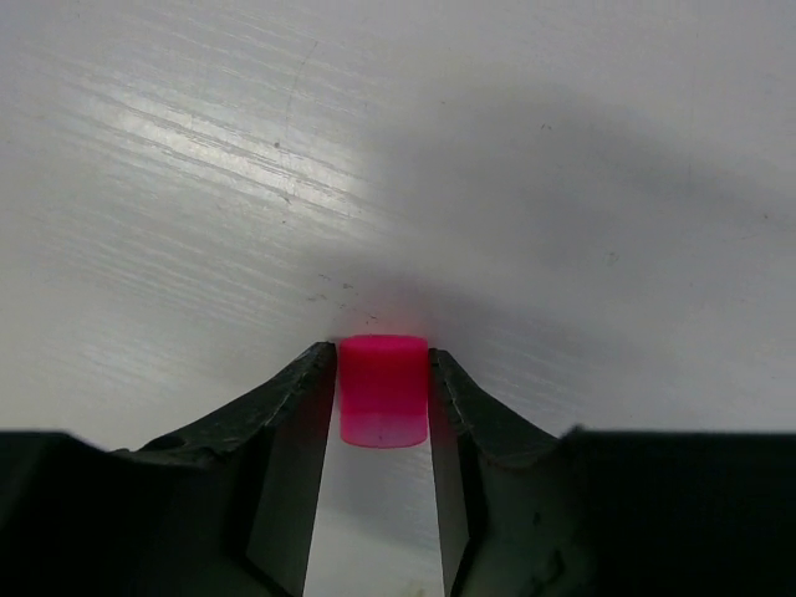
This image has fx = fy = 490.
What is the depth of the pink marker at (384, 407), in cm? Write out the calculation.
Real span ≈ 3.3 cm
Endpoints: (384, 336), (384, 447)
Span in pixels = 447 - 336 = 111 px
Depth = focal length × real span / span in pixels = 490 × 3.3 / 111 = 14.6 cm
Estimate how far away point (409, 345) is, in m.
0.144
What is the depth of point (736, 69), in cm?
13.3
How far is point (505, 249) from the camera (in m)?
0.145
